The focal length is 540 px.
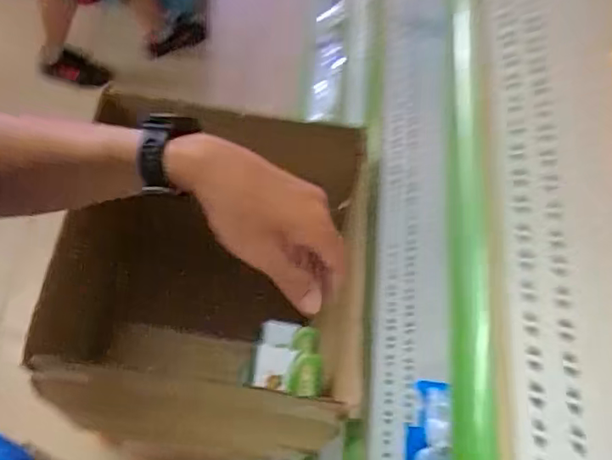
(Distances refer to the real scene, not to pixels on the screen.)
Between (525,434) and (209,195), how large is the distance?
255 mm

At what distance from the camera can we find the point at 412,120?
0.906m

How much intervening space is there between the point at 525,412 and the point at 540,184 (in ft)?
0.589

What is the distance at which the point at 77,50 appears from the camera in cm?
222.8

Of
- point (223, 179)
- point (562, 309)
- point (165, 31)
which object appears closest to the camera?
point (223, 179)

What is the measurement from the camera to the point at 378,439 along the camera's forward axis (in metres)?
0.654

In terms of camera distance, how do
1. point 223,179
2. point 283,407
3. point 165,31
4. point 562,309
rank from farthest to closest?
point 165,31
point 283,407
point 562,309
point 223,179

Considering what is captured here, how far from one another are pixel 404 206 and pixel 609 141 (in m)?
0.315

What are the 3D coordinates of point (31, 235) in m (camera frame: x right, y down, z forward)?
(-0.840, 0.018, 1.567)

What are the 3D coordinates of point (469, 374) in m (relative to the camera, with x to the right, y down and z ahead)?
(0.115, 0.105, 0.398)

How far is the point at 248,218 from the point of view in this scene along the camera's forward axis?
37.1cm

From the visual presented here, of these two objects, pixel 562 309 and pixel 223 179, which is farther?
pixel 562 309

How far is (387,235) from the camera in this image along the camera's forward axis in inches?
32.21

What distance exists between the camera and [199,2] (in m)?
2.436

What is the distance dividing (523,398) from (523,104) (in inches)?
9.90

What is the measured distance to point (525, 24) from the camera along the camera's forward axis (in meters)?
0.541

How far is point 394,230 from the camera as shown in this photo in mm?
818

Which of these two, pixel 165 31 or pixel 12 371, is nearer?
pixel 12 371

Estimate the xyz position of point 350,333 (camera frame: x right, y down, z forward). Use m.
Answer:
(0.054, 0.134, 0.691)

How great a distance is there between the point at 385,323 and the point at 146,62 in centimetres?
187.2

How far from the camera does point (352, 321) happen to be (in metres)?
0.690

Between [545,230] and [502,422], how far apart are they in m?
0.148

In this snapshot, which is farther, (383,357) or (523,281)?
(383,357)
